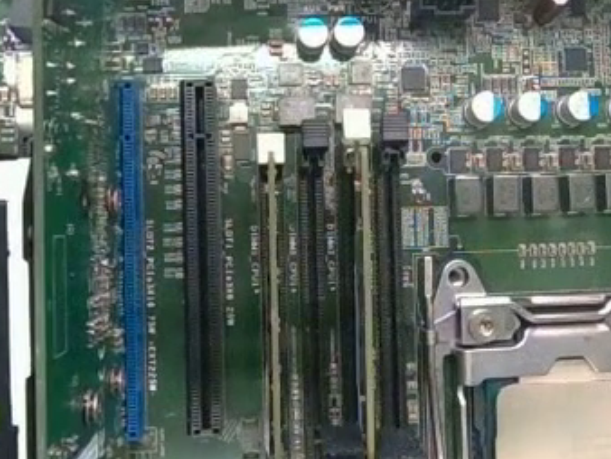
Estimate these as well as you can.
<question>What's the camera depth reading for the surface at (134, 31) in centimeters?</question>
<answer>18.8cm</answer>
<question>Roughly how far is the surface at (597, 259) from the surface at (599, 382) in the actual scene in centimeters?</question>
<answer>3.3cm</answer>
<question>Distance, the surface at (141, 441) to the surface at (223, 22) in centimeters?</question>
<answer>11.2cm</answer>
<question>Depth to the surface at (223, 22), please. In centimeters, please.</question>
<answer>18.9cm</answer>
<question>Give an estimate of the distance between the surface at (134, 31) and the surface at (212, 78). In centimeters, please.</question>
<answer>2.4cm</answer>
<question>Is the camera more than 10cm away from the surface at (141, 441)? Return a boolean.</question>
<answer>True</answer>
<question>Depth of the surface at (597, 259) from the viewer in centimeters?</question>
<answer>19.5cm</answer>
<question>Depth of the surface at (212, 78) from the viewer in centimeters?</question>
<answer>18.9cm</answer>
